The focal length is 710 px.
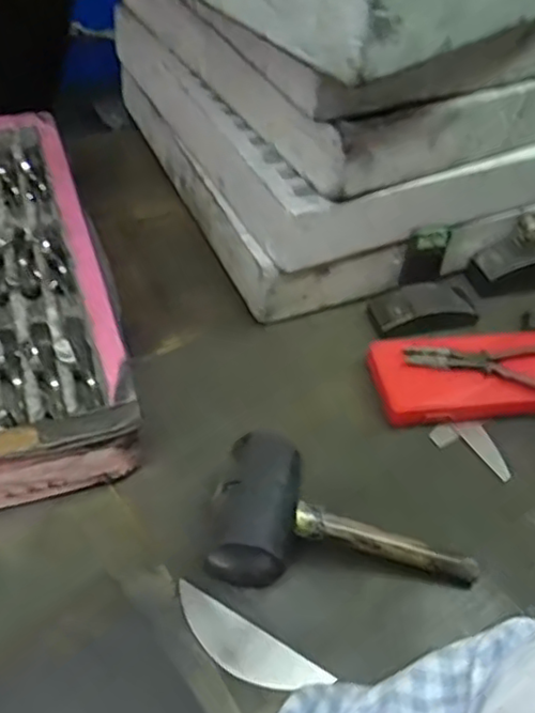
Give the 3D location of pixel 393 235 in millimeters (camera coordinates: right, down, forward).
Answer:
(148, -143, 831)

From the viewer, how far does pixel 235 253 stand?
0.848 metres

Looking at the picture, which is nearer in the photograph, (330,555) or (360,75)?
(360,75)

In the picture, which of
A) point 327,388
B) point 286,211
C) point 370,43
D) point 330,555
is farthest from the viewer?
point 327,388

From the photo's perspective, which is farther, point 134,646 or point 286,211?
point 286,211

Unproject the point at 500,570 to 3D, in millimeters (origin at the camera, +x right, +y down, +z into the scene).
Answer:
(210, 190, 670)

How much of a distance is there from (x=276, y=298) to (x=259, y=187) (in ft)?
0.437

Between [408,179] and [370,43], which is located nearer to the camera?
[370,43]

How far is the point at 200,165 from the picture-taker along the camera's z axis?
2.934ft

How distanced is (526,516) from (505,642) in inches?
11.89

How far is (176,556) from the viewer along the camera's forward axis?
2.105ft

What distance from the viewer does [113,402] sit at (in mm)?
643

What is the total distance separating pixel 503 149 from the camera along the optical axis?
809 millimetres

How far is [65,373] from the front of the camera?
0.710 meters

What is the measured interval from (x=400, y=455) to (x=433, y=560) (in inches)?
5.10

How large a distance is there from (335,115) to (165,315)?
32.5cm

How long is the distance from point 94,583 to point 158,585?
54mm

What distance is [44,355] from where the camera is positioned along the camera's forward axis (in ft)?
2.357

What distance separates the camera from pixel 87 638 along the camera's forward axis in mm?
595

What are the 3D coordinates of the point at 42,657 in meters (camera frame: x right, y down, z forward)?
(-0.173, 0.229, 0.580)

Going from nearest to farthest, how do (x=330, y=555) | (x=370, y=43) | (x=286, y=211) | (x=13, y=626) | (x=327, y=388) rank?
(x=370, y=43) → (x=13, y=626) → (x=330, y=555) → (x=286, y=211) → (x=327, y=388)

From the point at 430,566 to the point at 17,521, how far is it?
1.205 ft

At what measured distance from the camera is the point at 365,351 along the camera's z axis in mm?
827
